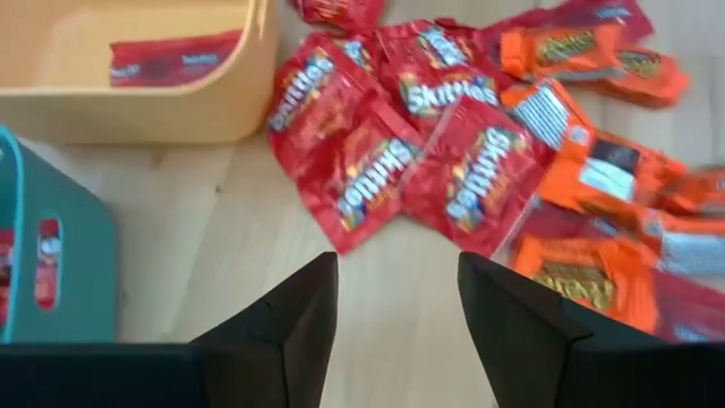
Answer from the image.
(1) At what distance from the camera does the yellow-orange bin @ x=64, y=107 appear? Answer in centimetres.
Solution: 18.9 centimetres.
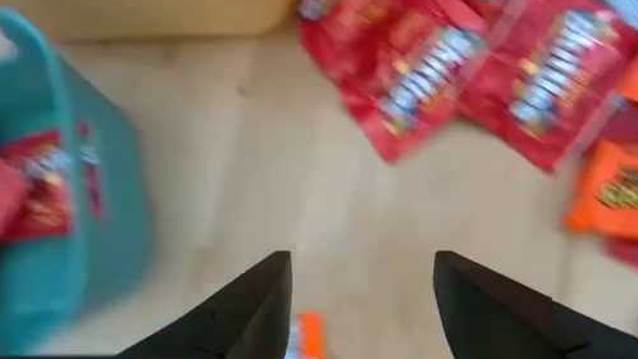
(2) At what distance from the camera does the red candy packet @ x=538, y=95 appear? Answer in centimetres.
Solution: 20.5 centimetres.
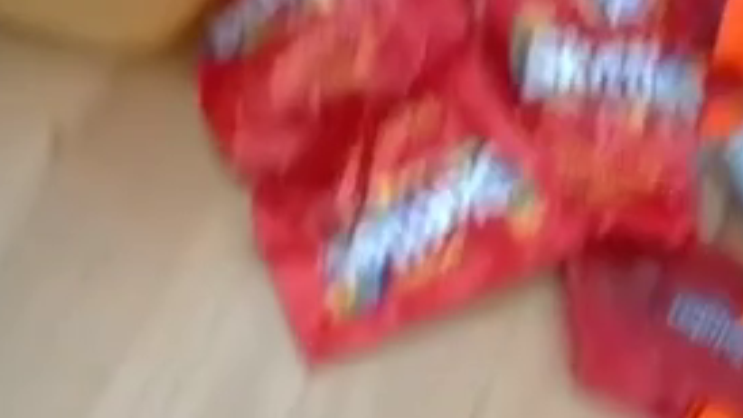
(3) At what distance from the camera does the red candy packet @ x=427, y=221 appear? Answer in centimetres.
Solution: 24.3 centimetres.
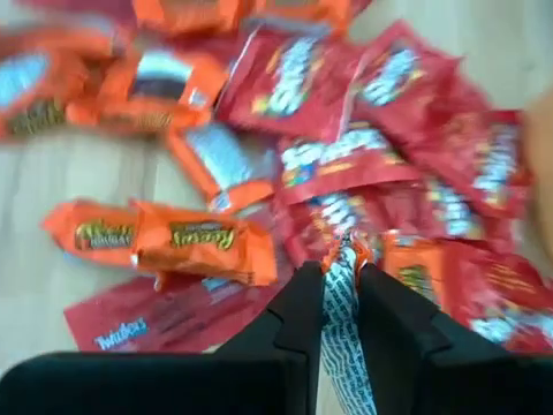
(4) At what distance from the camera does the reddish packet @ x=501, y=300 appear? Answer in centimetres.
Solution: 19.6 centimetres.
